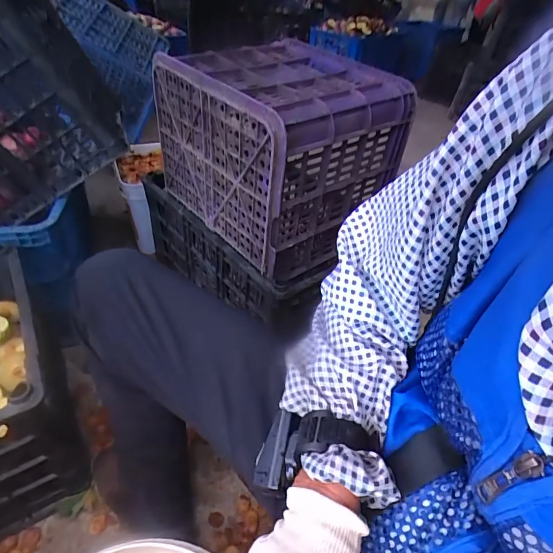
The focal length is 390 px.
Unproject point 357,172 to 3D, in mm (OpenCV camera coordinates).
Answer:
(144, -183, 687)

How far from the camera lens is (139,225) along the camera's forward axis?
103.8cm

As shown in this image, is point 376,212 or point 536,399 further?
point 376,212

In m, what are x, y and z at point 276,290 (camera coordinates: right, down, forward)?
(0.000, 0.024, 0.639)

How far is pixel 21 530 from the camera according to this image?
23.70 inches

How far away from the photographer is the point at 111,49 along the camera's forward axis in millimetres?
1068

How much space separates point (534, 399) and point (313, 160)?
0.488 metres

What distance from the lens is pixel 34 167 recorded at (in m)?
0.696

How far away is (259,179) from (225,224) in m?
0.152

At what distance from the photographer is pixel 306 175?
60.1cm

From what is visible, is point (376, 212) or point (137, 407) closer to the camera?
point (376, 212)

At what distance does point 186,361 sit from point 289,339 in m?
0.118

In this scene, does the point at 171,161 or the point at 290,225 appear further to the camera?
the point at 171,161

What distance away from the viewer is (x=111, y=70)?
3.834ft

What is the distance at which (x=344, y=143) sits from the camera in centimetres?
60.9

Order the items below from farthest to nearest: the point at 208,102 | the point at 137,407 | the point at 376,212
the point at 208,102, the point at 137,407, the point at 376,212

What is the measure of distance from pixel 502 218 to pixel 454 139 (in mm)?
62

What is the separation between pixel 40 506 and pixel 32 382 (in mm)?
283

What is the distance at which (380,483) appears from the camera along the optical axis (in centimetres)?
26.3

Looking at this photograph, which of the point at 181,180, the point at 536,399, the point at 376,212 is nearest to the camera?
the point at 536,399

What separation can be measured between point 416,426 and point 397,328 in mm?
78

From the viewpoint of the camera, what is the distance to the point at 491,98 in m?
0.226

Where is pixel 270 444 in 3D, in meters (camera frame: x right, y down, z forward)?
(-0.005, 0.147, 0.341)
